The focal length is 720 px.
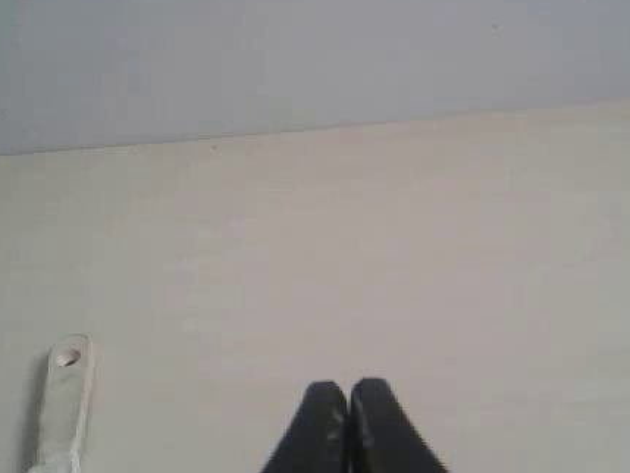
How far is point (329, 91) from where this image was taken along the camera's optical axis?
2.160 feet

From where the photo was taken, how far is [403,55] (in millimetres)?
633

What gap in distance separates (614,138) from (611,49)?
3.23 inches

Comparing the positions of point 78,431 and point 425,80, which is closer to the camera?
point 78,431

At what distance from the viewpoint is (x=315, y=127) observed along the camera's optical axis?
2.230 feet

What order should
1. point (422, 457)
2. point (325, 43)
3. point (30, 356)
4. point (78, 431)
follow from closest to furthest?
point (422, 457) → point (78, 431) → point (30, 356) → point (325, 43)

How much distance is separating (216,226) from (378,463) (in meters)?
0.472

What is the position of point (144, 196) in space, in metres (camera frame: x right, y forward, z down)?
(-0.142, 0.610, -0.034)

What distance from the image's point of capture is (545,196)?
538mm

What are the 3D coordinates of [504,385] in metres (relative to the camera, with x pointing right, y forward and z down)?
(0.100, 0.382, 0.079)

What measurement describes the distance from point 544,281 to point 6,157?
0.517 m

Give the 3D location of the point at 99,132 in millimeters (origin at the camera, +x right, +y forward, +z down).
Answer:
(-207, 703, -99)

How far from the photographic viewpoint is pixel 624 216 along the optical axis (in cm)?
50.4

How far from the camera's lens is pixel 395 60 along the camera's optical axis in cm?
63.7

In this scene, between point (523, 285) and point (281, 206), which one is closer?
point (523, 285)

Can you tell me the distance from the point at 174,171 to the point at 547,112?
342 mm

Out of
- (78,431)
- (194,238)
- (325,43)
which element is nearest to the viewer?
(78,431)

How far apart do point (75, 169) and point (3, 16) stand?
0.143 m

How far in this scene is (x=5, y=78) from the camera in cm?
67.9

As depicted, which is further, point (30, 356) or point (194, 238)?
point (194, 238)

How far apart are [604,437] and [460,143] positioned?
1.090 feet

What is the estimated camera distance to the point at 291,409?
0.386 m

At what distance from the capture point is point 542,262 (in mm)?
469
